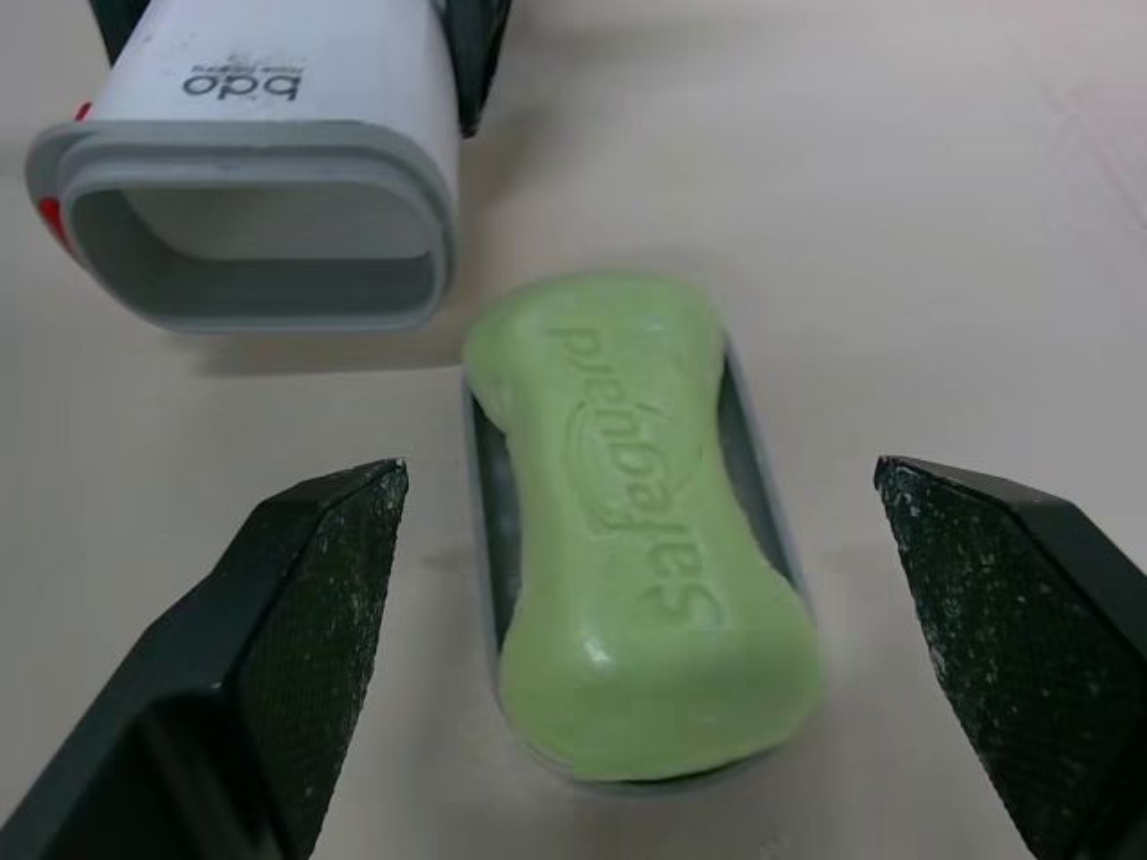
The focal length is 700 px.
> If the grey tray seen at (764, 495) had to be moved to sit on the centre marker, should it go left or right?
Left
> Would cropping away the left half of this picture keep the grey tray seen at (764, 495) in view?
Yes
